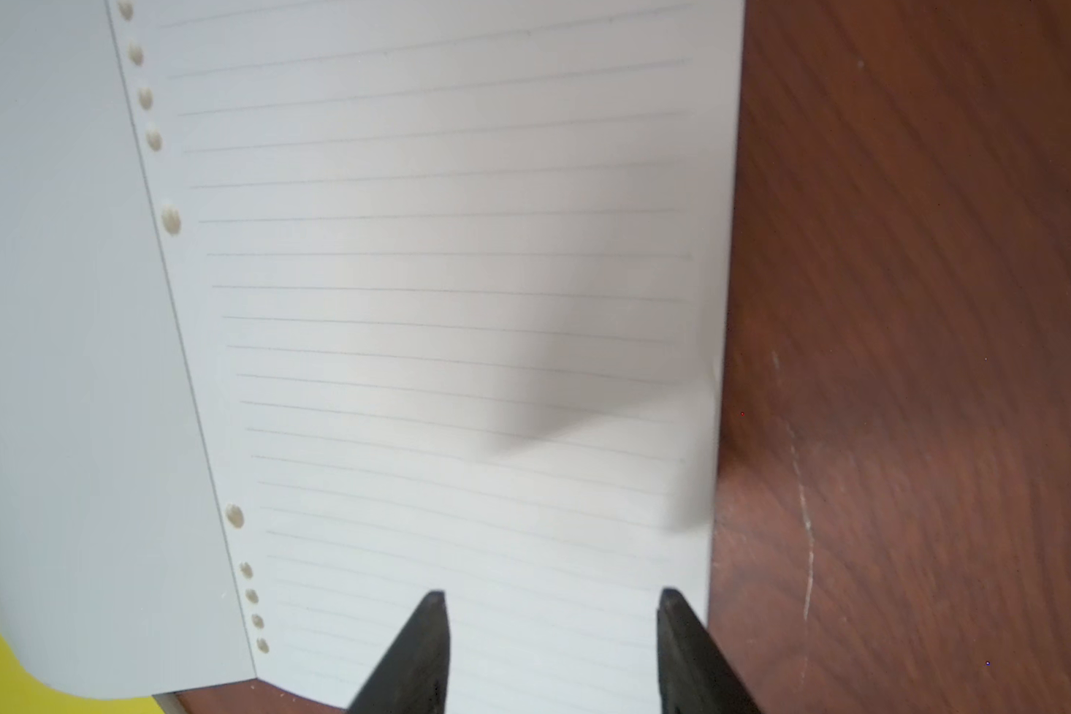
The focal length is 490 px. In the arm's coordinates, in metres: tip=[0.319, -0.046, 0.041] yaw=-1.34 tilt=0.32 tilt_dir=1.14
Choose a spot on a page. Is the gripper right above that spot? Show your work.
Page: at (432, 101)
Spot straight below the gripper: (598, 524)
Gap right in the picture ≈ -0.039 m
Gap up in the picture ≈ 0.093 m
Picture right, in the arm's axes = (cos(yaw), sin(yaw)) = (cos(-1.34), sin(-1.34)) = (0.229, -0.973)
Picture up, in the arm's axes = (-sin(yaw), cos(yaw)) = (0.973, 0.229)
Move = gap right · picture right + gap up · picture up = -0.039 · (0.229, -0.973) + 0.093 · (0.973, 0.229) = (0.082, 0.059) m
Target = tip + move = (0.319, -0.046) + (0.082, 0.059) = (0.401, 0.013) m
Distance to move = √(0.082² + 0.059²) = 0.101 m
Lined up (within 0.02 m)? 0.101 ≥ 0.02, so no
